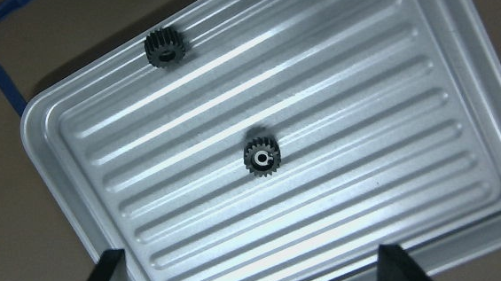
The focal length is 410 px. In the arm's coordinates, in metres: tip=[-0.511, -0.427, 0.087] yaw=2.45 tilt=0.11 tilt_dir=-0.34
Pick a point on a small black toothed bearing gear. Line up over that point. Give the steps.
Small black toothed bearing gear: at (262, 154)
Going straight down, the gripper lands at: (253, 180)
Offset right in the picture ≈ 0.005 m
Offset up in the picture ≈ 0.017 m
Picture right, in the arm's axes = (cos(yaw), sin(yaw)) = (cos(2.45), sin(2.45)) = (-0.770, 0.638)
Picture up, in the arm's axes = (-sin(yaw), cos(yaw)) = (-0.638, -0.770)
Move = offset right * picture right + offset up * picture up = 0.005 * (-0.770, 0.638) + 0.017 * (-0.638, -0.770) = (-0.015, -0.010) m
Target = tip + move = (-0.511, -0.427) + (-0.015, -0.010) = (-0.526, -0.437) m
Length of the move = sqrt((-0.015)^2 + (-0.010)^2) = 0.018 m
Lined up already (within 0.02 m)? 0.018 < 0.02, so yes
